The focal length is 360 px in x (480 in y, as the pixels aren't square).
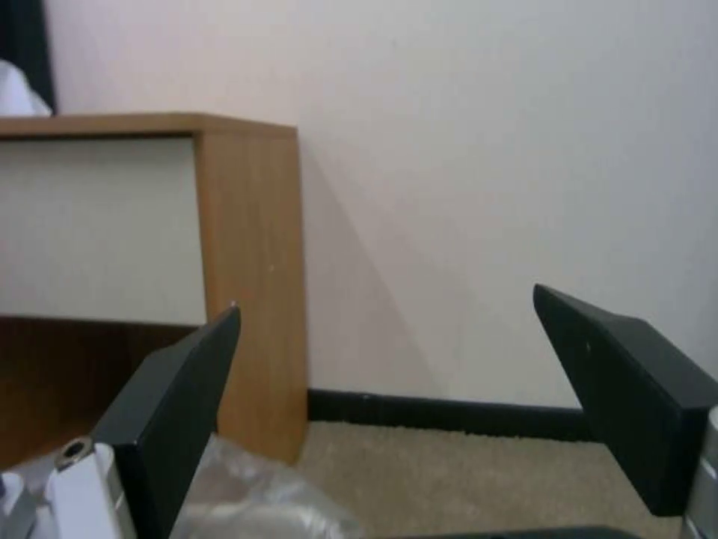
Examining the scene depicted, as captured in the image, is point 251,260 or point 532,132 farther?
point 532,132

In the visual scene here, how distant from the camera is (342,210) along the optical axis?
0.685 meters

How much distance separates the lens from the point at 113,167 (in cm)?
36.7

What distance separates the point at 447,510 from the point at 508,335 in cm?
26.3

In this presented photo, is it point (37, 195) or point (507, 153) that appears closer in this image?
point (37, 195)

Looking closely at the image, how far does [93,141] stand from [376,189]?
42.8cm

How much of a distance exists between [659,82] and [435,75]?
35.0cm

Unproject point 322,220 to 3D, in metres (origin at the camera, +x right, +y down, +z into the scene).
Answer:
(-0.070, -0.074, 0.694)

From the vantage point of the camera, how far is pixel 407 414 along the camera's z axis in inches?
29.05

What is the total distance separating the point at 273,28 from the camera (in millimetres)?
641

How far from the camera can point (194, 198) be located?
1.206 ft

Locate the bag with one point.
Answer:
(253, 498)

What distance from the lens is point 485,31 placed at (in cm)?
59.5

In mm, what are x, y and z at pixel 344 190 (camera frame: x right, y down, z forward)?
(-29, -114, 678)

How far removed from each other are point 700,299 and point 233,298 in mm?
761

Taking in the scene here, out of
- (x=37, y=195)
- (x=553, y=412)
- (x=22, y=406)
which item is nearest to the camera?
(x=37, y=195)

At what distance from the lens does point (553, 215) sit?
2.074ft

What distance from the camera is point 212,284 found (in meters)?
0.386
